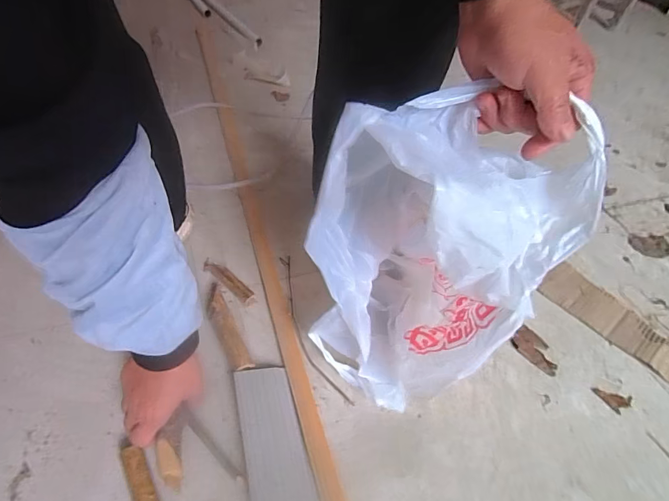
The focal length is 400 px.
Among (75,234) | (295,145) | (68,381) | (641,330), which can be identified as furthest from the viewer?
(295,145)

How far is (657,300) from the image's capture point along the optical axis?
72.6 cm

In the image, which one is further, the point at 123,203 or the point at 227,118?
the point at 227,118

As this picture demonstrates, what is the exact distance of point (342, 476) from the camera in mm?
470

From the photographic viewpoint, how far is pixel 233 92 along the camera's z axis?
104.9cm

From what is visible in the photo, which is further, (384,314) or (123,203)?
(384,314)

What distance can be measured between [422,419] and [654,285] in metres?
0.506

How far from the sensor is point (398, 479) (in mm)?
482

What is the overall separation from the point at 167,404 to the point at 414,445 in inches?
12.00

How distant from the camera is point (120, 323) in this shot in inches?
13.12

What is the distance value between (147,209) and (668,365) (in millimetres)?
741

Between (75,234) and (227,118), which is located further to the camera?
(227,118)

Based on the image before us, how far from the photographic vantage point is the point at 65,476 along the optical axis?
0.423 metres

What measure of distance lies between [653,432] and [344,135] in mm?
578

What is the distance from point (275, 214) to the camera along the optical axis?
29.59 inches

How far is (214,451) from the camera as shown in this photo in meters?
0.455

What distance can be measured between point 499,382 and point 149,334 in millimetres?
476

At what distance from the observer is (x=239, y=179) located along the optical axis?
79.6 centimetres

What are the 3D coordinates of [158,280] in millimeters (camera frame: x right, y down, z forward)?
(-153, 26, 329)

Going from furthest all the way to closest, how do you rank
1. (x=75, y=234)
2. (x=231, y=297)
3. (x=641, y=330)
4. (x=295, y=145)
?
(x=295, y=145)
(x=641, y=330)
(x=231, y=297)
(x=75, y=234)

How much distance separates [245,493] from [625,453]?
477 mm

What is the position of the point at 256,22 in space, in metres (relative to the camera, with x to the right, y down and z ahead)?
(-0.276, -0.792, 1.358)

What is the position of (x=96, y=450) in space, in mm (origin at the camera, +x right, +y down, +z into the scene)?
(-282, 237, 444)
